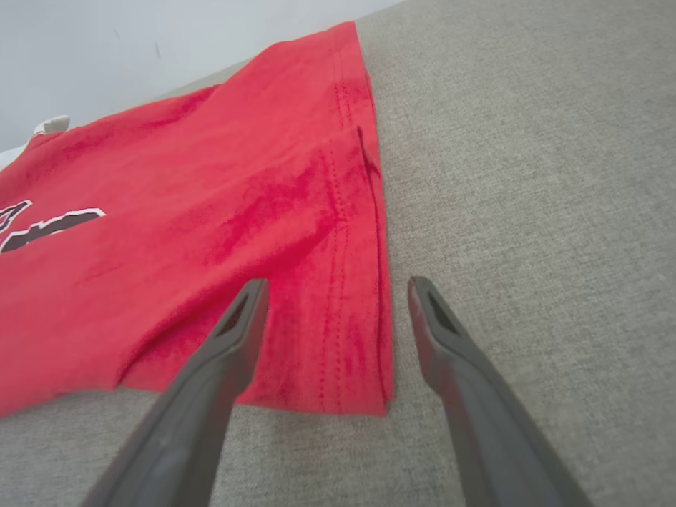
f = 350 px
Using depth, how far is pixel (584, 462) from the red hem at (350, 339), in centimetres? Roughly 7.4 centimetres.
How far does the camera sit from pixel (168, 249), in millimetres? Roughly 163 millimetres.
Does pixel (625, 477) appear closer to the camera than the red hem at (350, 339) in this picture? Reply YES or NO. YES.
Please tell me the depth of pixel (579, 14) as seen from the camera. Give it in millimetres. Roughly 205 millimetres.
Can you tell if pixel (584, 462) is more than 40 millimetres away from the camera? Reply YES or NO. YES.
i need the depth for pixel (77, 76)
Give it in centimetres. Roughly 46.9 centimetres.
